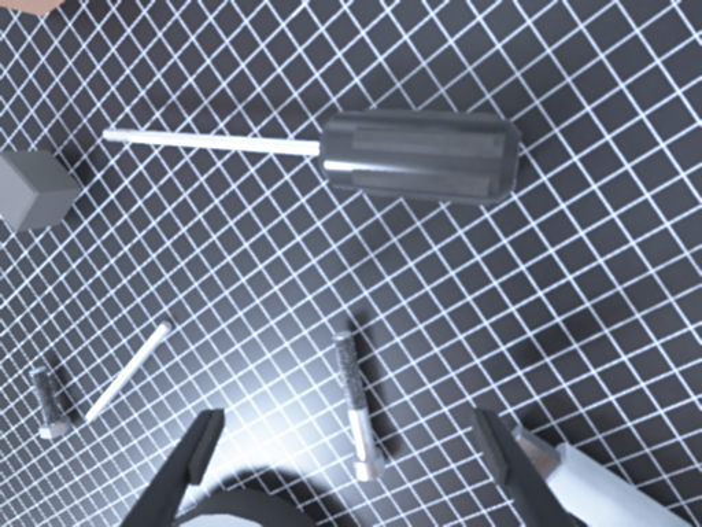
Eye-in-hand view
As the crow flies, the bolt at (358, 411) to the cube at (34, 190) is 0.12 m.
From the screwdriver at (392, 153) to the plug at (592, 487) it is 0.09 m.
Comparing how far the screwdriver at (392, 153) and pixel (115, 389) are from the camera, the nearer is the screwdriver at (392, 153).
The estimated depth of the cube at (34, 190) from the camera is 0.16 m.
